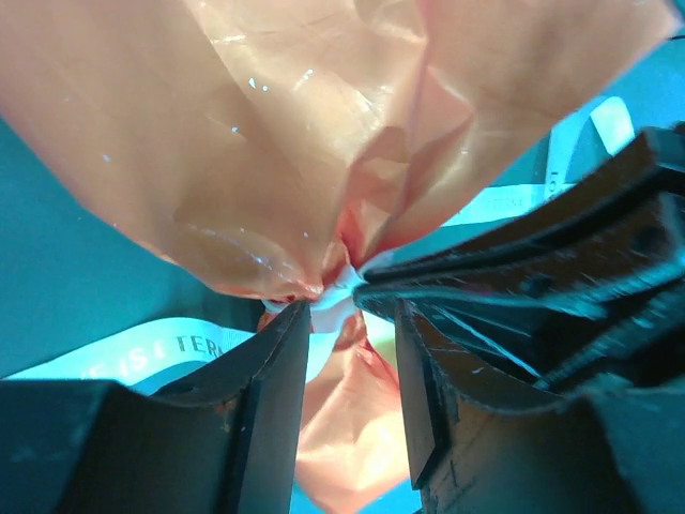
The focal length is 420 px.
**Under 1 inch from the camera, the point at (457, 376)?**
nope

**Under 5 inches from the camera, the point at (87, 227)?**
nope

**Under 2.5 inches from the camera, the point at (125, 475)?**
yep

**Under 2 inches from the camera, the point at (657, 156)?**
nope

